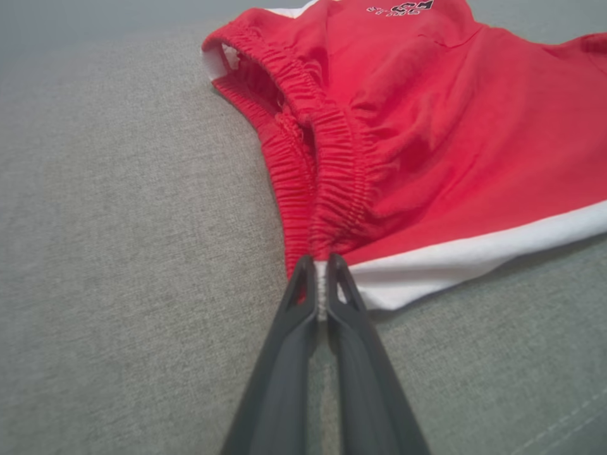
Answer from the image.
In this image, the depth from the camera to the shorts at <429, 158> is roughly 6.0 inches.
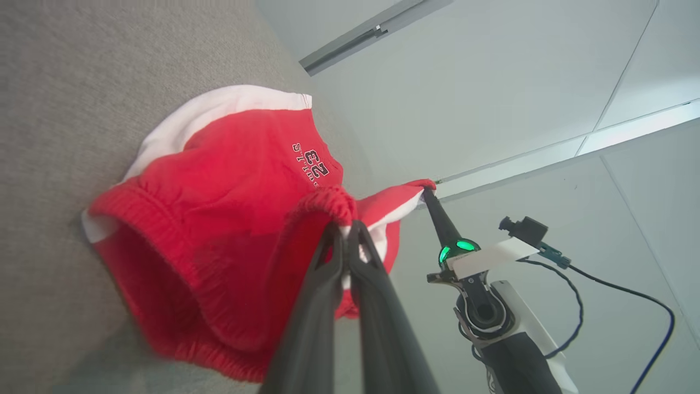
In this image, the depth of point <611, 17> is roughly 27.8 inches.
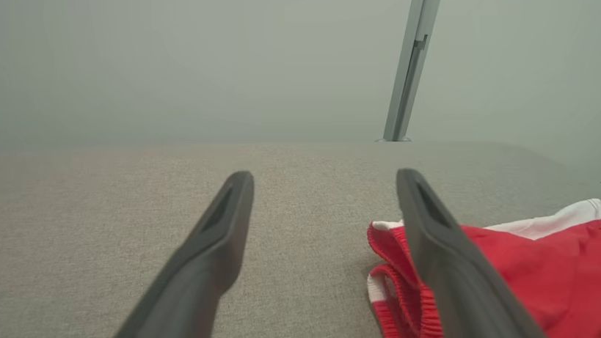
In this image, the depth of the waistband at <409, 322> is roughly 9.0 inches.
